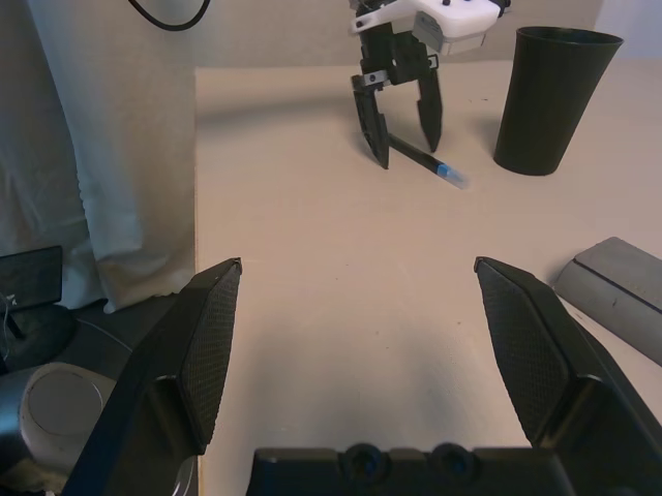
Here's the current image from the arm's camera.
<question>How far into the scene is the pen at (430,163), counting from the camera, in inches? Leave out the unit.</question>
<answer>15.5</answer>
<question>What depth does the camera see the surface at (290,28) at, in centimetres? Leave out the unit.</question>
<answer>88.8</answer>
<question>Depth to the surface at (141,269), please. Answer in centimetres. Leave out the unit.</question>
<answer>106.7</answer>
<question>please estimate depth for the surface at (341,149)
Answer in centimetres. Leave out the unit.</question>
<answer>42.5</answer>
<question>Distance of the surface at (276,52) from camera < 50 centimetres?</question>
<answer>no</answer>
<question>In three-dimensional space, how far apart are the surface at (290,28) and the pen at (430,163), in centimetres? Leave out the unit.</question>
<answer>66.0</answer>
